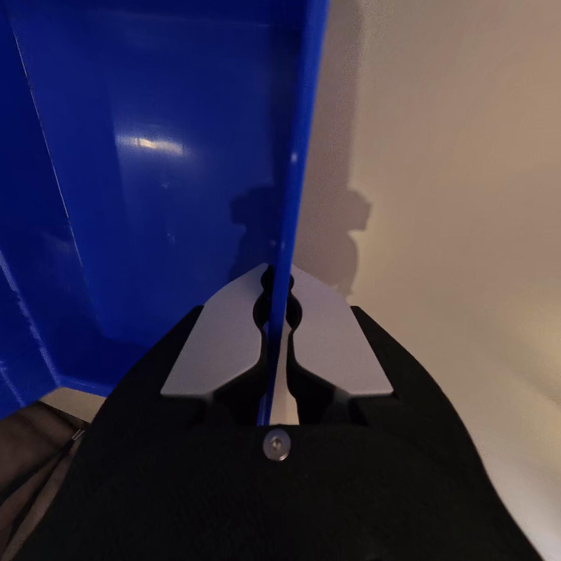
**Question:** What's the camera depth reading for point (x=116, y=400)?
Options: 63 mm | 34 mm
**Answer:** 63 mm

**Question:** Find the distance between point (x=279, y=99) and the camera.
Options: 137 mm | 202 mm
**Answer:** 137 mm

**Question:** What's the distance from my viewpoint to point (x=362, y=244)?
Options: 170 mm | 115 mm | 77 mm | 252 mm
**Answer:** 170 mm

